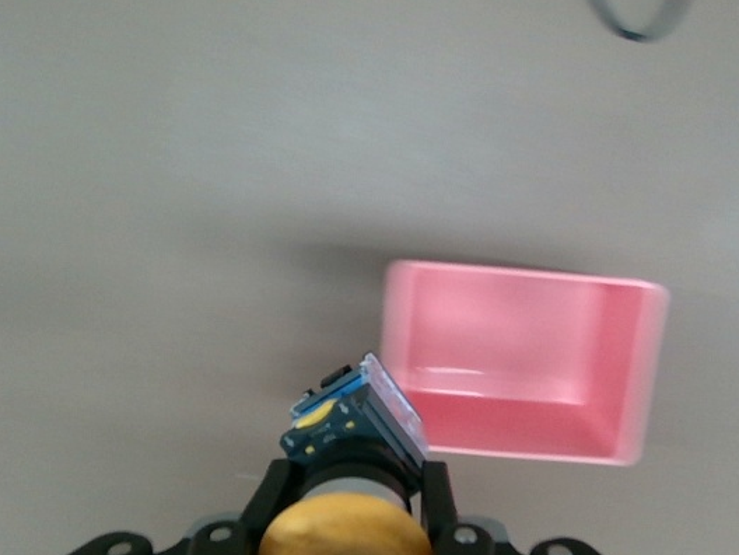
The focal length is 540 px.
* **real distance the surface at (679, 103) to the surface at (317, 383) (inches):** 11.8
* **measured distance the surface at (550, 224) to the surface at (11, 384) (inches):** 15.3
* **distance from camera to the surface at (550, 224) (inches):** 13.8
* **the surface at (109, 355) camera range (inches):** 15.0
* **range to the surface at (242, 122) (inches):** 13.9
